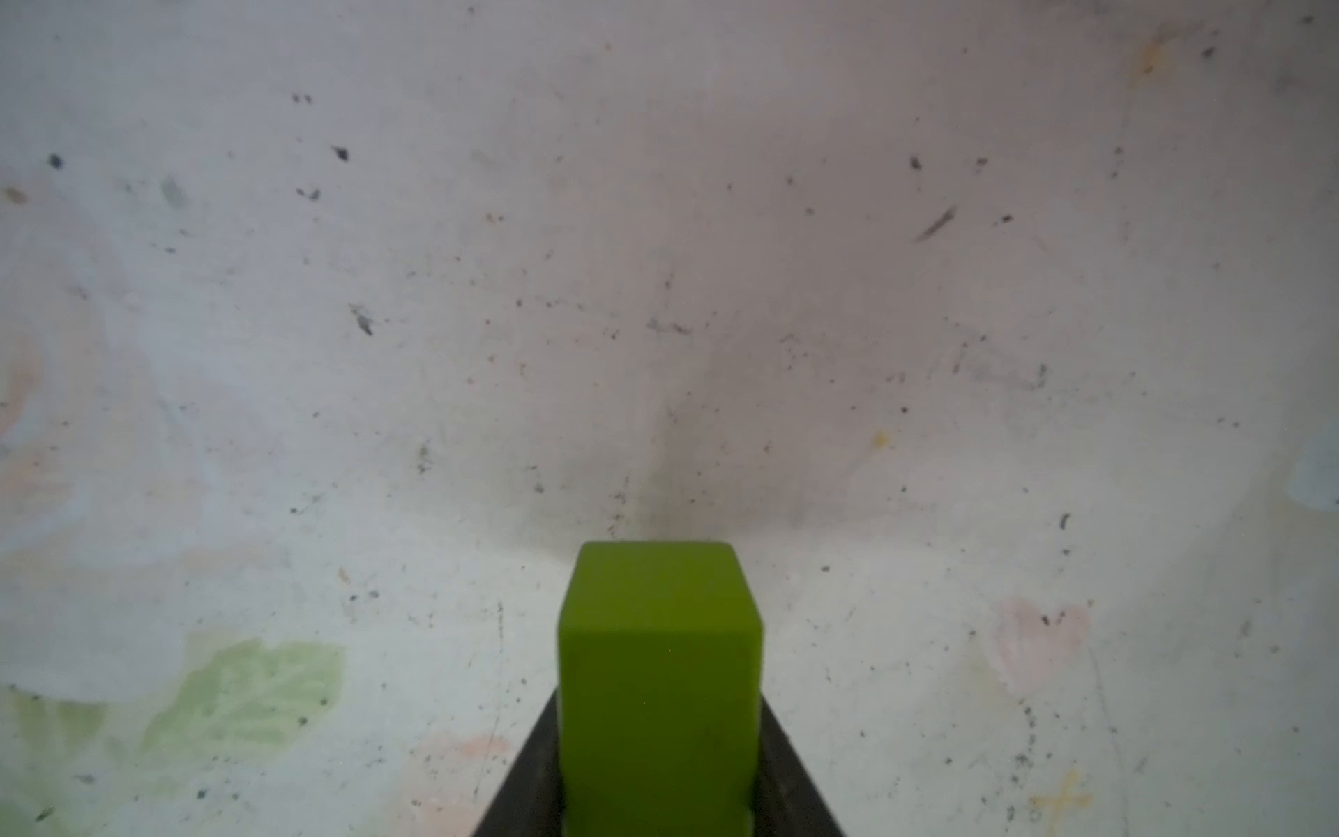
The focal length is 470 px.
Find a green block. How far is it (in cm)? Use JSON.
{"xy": [657, 623], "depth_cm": 6.8}
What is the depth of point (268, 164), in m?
0.093
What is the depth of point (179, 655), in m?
0.114
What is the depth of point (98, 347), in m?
0.097
